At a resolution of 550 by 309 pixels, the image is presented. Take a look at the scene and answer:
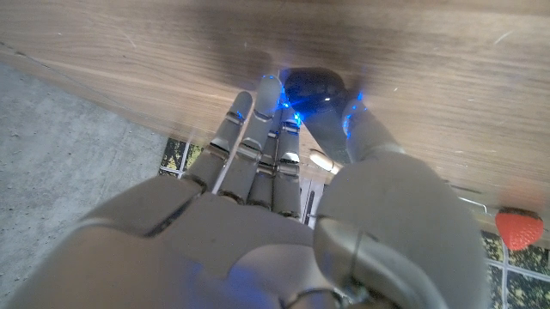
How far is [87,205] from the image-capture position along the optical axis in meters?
0.644
